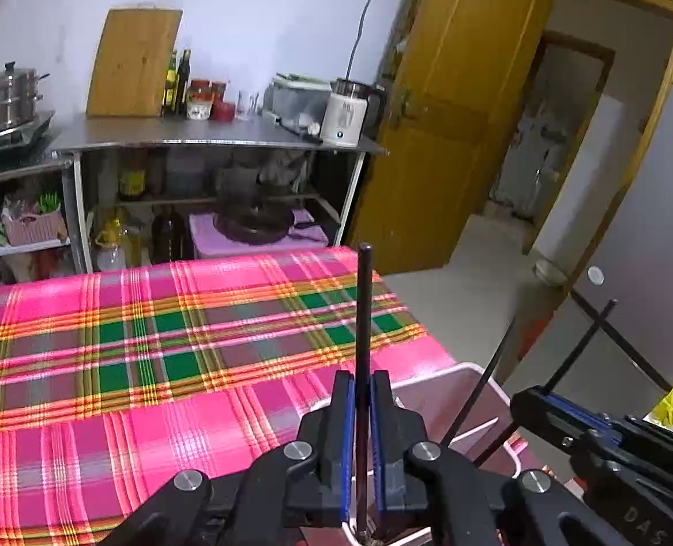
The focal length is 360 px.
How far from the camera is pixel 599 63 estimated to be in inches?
81.56

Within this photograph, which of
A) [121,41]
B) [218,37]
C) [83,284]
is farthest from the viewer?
[218,37]

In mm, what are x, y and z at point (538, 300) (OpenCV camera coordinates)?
(1393, 180, 2170)

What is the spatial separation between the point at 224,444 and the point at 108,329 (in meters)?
0.212

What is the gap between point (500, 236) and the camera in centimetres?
298.9

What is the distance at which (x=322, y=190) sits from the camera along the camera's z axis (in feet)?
5.333

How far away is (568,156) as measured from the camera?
2342 mm

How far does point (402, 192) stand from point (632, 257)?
1.069m

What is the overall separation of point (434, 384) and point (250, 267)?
0.374m

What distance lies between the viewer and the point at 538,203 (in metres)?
3.440

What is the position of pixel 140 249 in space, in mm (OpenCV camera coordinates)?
(-868, -111, 1396)

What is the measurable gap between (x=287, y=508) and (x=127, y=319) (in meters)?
0.418

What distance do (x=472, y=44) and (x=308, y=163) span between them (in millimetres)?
972

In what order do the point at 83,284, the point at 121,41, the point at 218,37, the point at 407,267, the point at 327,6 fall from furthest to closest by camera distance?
the point at 407,267 > the point at 327,6 > the point at 218,37 > the point at 121,41 > the point at 83,284

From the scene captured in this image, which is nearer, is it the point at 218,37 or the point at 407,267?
the point at 218,37

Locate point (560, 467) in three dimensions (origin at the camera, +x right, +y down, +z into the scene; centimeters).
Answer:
(81.0, 71.4, 96.3)

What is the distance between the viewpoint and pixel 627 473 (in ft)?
0.267

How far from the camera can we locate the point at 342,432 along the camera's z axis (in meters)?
0.085

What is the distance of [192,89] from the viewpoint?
1.196 m

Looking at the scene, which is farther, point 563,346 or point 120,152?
point 120,152

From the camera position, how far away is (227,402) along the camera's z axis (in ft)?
1.100

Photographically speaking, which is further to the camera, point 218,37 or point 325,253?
point 218,37

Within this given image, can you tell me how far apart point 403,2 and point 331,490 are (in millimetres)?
1914
